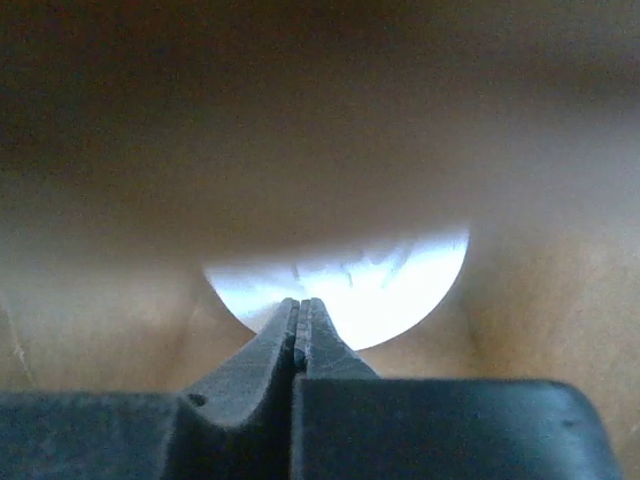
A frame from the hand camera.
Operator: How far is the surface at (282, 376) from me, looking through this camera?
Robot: 3.4 inches.
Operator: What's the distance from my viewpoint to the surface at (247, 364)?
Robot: 3.6 inches.
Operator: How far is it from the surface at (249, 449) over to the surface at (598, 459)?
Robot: 1.2 inches.
